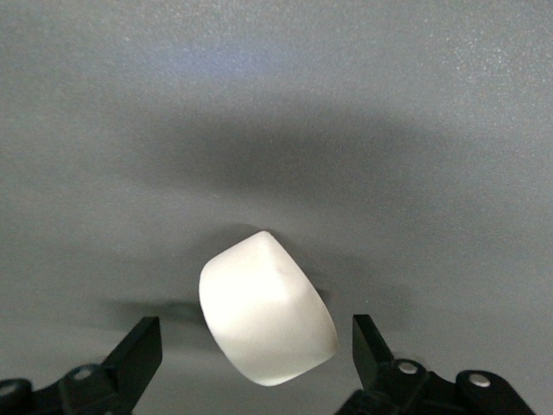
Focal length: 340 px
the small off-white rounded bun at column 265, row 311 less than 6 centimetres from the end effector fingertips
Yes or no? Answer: Yes.
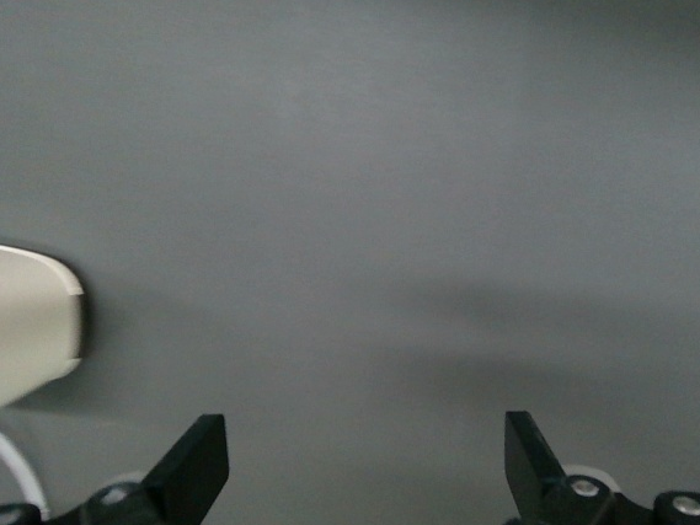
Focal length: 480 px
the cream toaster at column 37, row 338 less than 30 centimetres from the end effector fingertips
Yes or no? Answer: No.
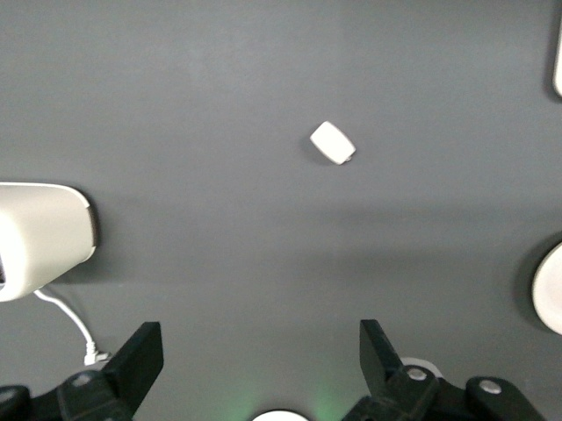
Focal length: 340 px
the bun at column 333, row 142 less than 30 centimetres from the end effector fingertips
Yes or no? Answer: No.
